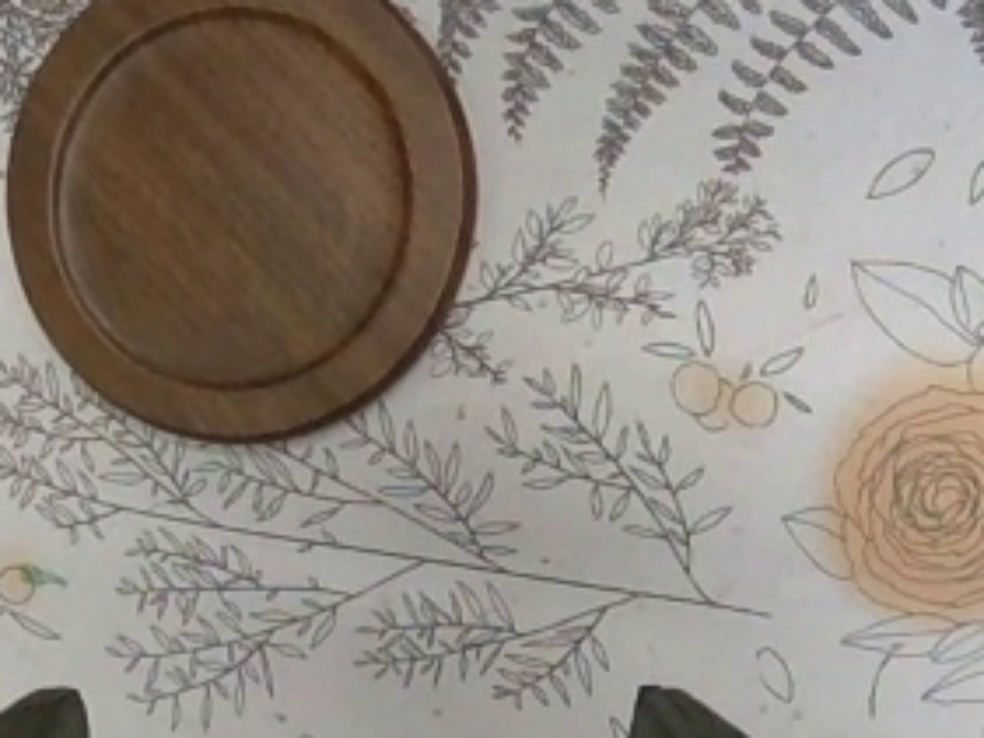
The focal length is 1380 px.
**Question:** In the real world, how wide is the dark brown coaster near (239, 155)?
**Answer:** 8.8 cm

**Question:** Where along the depth axis is the dark brown coaster near (239, 155), counting from the camera?
**Answer:** 25.3 cm

